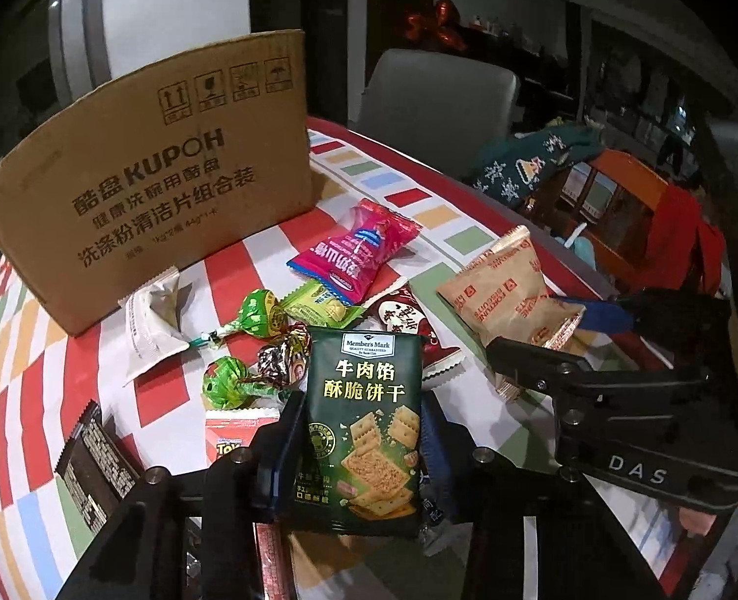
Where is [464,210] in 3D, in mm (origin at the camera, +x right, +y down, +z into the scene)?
(85, -81, 254)

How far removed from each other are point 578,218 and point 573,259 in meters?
0.338

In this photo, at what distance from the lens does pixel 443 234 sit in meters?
0.228

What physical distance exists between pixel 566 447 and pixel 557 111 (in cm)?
394.0

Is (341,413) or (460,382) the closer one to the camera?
(341,413)

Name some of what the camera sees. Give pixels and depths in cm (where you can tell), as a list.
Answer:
- open cardboard box (159, 185): 14.2 cm
- tan packet (503, 293): 14.3 cm
- dark green cracker packet (365, 420): 10.4 cm
- dark red packet (405, 317): 15.1 cm
- pink packet (355, 248): 17.5 cm
- black bar (95, 460)

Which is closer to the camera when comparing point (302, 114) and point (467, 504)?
point (467, 504)

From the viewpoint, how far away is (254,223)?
214mm

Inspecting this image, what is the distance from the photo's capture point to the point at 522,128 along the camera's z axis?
9.002 feet

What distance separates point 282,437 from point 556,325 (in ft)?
0.448

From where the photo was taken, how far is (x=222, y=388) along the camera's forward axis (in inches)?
4.71

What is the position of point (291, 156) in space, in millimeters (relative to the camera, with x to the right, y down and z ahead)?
(-54, -103, 193)

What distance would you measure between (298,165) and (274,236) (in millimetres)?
57

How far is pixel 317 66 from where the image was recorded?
2501 mm

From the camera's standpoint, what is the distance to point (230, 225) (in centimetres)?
20.0

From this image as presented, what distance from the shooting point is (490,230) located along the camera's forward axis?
0.237 meters

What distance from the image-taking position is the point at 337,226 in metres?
0.229

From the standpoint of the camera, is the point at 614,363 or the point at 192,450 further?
the point at 614,363
